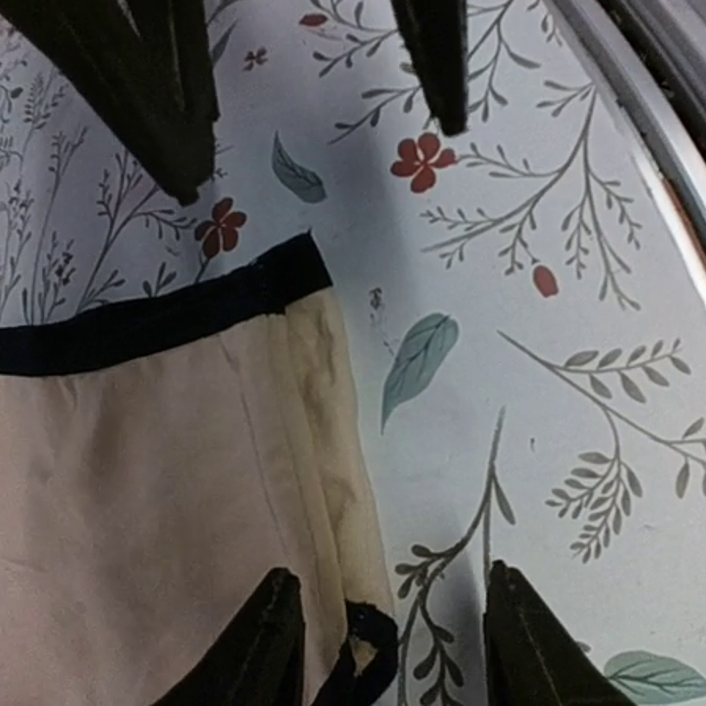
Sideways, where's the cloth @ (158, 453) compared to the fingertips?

6.4 centimetres to the left

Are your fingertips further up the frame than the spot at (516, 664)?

yes

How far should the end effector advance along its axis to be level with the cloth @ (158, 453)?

4.1 centimetres

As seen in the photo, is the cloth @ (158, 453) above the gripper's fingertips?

yes

